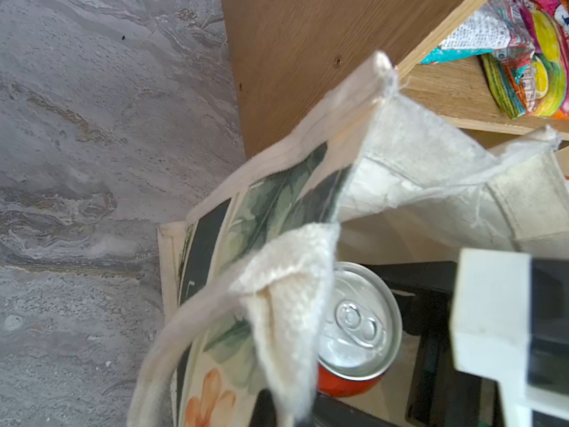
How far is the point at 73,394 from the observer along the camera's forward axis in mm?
246

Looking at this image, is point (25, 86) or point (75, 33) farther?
point (75, 33)

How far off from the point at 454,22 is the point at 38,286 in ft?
1.017

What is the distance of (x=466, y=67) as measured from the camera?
290 millimetres

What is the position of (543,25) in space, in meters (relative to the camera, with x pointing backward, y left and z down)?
(-0.302, -0.226, -0.153)

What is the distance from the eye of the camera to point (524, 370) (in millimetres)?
103

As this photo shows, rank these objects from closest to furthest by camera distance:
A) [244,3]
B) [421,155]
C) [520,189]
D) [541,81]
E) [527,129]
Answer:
[421,155], [520,189], [541,81], [527,129], [244,3]

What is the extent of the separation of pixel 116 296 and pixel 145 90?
18.8cm

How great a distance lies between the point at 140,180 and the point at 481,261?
11.07 inches

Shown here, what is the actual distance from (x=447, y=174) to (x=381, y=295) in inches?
2.49

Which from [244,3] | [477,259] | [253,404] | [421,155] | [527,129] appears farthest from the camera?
[244,3]

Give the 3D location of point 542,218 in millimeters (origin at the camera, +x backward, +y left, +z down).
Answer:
(-164, -121, 2)

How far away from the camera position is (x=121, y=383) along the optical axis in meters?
0.261

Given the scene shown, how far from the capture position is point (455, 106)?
0.869 ft

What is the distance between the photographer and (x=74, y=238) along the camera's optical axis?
275mm

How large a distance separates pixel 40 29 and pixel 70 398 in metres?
0.299

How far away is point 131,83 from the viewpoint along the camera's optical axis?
1.102 feet

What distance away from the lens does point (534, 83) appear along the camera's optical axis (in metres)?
0.285

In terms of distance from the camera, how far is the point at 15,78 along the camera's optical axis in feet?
0.950

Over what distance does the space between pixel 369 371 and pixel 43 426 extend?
0.743ft

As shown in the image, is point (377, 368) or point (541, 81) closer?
point (377, 368)

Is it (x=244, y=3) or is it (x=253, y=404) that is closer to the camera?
(x=253, y=404)

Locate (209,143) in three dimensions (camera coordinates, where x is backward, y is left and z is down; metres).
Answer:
(-0.354, 0.079, -0.067)
